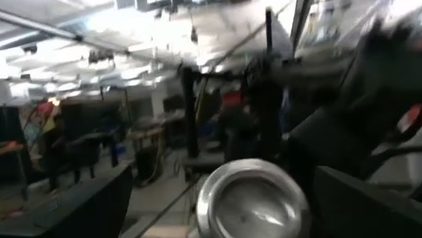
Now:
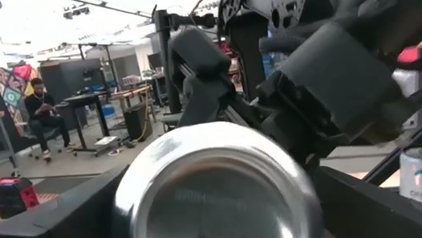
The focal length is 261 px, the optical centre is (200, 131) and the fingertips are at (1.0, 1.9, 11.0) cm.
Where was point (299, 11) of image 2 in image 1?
[311, 94]
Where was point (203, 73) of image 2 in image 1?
[242, 134]
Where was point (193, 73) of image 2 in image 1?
[235, 134]
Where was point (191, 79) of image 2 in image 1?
[233, 137]
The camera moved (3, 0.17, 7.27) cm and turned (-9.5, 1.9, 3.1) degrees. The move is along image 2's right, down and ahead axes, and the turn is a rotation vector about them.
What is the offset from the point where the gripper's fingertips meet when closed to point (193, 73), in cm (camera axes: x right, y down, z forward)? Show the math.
In image 1: (235, 134)
Lens distortion: small
Without the rotation = (235, 134) rotated by (9.5, -1.9, -3.1) degrees = (226, 89)
Disparity in x = 226 - 193 = 33 px
Pixels from centre = 226 - 200 = 26 px
Depth = (focal length * move right - pixels from centre * move ahead) / disparity = (261 * 3 - 26 * 7.27) / 33 = (783 - 189.02) / 33 = 593.98 / 33 = 18.0 cm
Right of the camera = (x - centre x) * depth / focal length = (193 - 200) * 18.0 / 261 = -0.5 cm
Down from the camera = (y - centre y) * depth / focal length = (73 - 131) * 18.0 / 261 = -4.0 cm
Offset = (right, down, depth) - fingertips = (-0.5, -4.0, 18.0) - (1.0, 1.9, 11.0) = (-1.5, -5.9, 7.0) cm
Is that point where the fingertips would close? no
